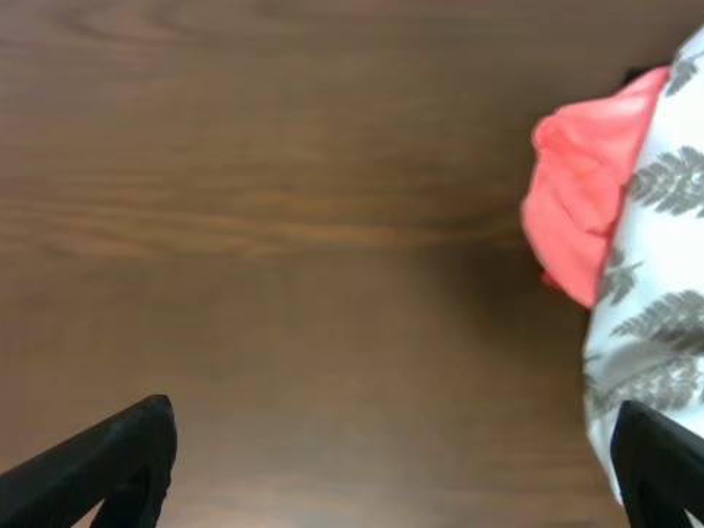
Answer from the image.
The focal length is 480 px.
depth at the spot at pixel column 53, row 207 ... 399 millimeters
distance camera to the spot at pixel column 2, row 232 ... 398 millimeters
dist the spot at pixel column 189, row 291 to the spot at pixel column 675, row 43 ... 440 millimeters
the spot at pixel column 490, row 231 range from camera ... 342 millimeters
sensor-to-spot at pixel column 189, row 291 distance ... 359 millimeters
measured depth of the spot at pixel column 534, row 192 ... 314 millimeters
